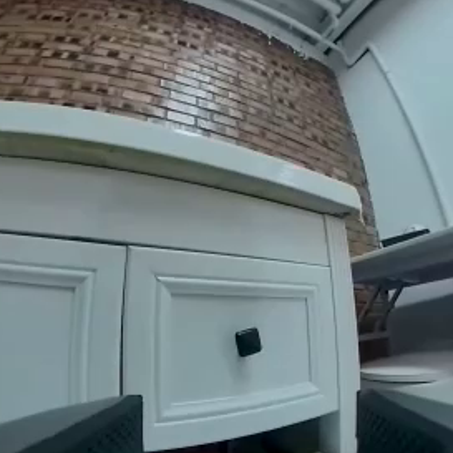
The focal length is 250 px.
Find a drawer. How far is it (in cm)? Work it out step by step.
Position in the image: (186, 311)
Edges: (230, 256), (230, 437)
Span in pixels = 437 - 256 = 181 px
Physical span ~ 21.6 cm
Distance from the camera = focal length * physical span / span in pixels = 250 * 21.6 / 181 = 29.8 cm
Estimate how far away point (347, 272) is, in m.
0.396
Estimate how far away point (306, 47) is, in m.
1.419
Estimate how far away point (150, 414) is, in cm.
22.8
